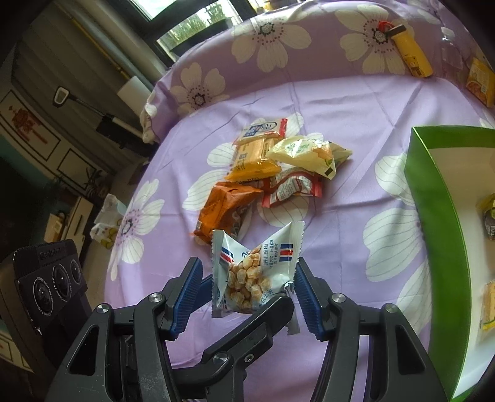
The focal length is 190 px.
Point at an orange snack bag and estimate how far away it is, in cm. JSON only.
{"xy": [229, 200], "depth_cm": 23.2}
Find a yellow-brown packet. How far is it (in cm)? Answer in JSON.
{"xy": [251, 164], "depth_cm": 25.0}
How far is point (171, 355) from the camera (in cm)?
19.4
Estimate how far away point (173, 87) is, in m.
0.53
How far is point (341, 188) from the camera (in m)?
0.21
